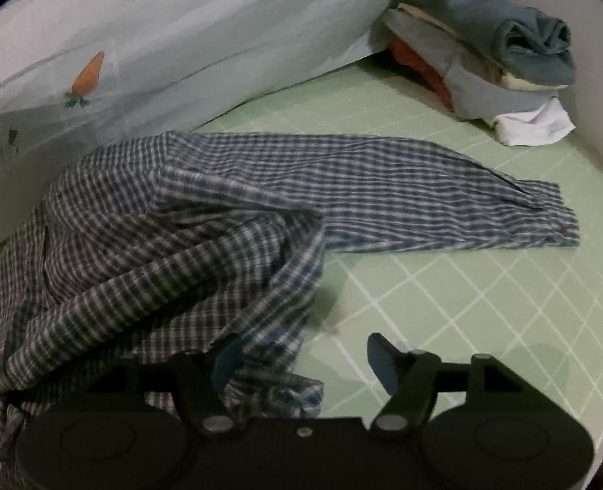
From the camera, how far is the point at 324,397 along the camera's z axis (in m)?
0.162

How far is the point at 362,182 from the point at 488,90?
0.239 m

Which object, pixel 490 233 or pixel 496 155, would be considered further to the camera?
pixel 496 155

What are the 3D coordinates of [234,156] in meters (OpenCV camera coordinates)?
(-0.076, -0.101, 0.321)

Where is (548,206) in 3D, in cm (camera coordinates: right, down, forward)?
(24.5, -4.4, 21.6)

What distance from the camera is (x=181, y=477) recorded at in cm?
3.6

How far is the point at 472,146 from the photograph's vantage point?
31.5 centimetres

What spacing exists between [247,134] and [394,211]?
0.201m

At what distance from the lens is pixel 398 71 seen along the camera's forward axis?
0.472m

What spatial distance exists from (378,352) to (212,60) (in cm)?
36.6

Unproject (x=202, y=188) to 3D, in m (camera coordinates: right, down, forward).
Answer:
(-0.081, -0.047, 0.229)

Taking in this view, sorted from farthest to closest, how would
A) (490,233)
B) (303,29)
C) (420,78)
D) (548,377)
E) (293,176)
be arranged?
(420,78)
(303,29)
(293,176)
(490,233)
(548,377)

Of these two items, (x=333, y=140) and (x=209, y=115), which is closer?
(x=333, y=140)

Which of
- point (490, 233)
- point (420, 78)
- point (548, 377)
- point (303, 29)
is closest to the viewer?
point (548, 377)

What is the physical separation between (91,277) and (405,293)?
0.857 feet

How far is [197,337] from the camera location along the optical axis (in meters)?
0.188

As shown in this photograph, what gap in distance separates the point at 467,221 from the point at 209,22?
34.7cm

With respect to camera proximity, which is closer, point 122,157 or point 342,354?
point 342,354

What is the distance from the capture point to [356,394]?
0.163 m

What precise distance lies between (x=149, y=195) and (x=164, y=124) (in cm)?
14.0

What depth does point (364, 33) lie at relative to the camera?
1.359 ft

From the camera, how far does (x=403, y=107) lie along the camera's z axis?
0.382 meters

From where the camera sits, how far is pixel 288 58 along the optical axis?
379 millimetres
